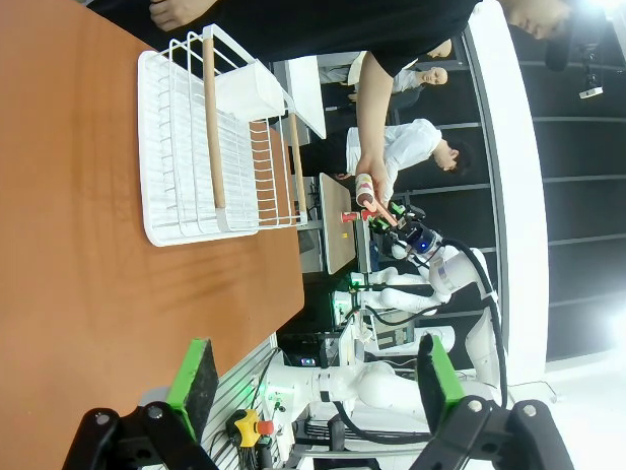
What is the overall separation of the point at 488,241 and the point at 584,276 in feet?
3.864

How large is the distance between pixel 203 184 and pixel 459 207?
3149 millimetres

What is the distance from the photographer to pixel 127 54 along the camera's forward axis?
44.2cm

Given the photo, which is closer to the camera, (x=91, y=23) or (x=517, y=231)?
(x=91, y=23)

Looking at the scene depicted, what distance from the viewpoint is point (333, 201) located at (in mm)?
2096

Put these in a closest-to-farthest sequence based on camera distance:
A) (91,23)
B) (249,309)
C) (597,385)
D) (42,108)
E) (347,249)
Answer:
(42,108) < (91,23) < (249,309) < (347,249) < (597,385)

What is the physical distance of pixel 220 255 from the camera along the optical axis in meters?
0.711

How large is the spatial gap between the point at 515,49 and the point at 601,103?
1.109m

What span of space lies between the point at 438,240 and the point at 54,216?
988 mm

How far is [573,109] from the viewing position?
9.661 ft

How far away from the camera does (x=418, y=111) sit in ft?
11.075

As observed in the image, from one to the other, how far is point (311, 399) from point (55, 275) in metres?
0.893

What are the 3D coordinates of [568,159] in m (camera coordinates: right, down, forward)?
(2.550, -0.765, 3.003)

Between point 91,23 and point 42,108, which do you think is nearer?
point 42,108

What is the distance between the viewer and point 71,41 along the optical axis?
331mm

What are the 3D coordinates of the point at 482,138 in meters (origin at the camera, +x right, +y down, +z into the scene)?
(1.646, -0.944, 3.243)

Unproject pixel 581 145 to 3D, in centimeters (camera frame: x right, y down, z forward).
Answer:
(272.5, -92.4, 295.5)

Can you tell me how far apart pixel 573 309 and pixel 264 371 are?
3.538m

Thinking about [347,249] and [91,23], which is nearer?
[91,23]

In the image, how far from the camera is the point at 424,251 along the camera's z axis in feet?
3.471

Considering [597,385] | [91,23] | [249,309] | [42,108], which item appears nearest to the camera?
[42,108]

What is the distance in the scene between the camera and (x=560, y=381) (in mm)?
2951

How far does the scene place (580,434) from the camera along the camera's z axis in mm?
2212
